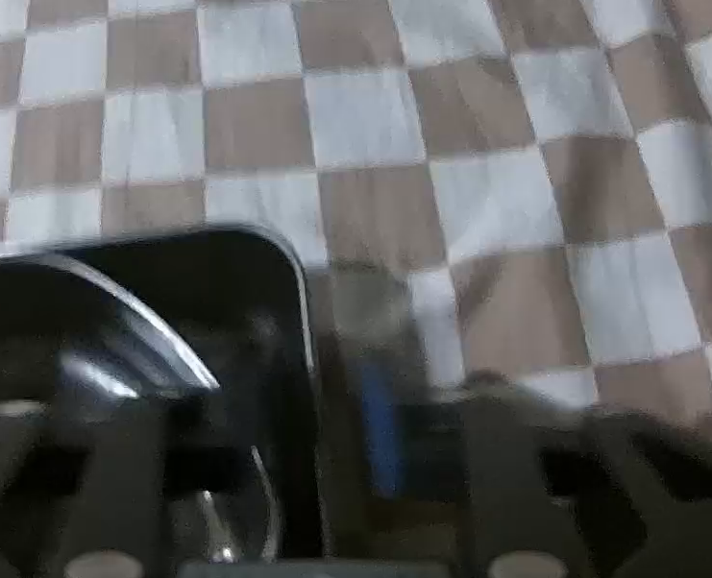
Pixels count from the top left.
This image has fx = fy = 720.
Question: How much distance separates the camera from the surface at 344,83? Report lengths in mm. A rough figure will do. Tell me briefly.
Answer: About 259 mm from the camera.

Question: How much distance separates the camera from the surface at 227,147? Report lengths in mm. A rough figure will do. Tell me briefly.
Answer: About 251 mm from the camera.

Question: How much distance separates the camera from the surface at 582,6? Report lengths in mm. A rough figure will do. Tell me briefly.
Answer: About 266 mm from the camera.

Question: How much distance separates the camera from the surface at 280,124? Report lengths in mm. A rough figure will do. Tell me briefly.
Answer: About 254 mm from the camera.

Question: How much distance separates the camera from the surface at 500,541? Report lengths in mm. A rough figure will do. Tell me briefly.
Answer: About 65 mm from the camera.

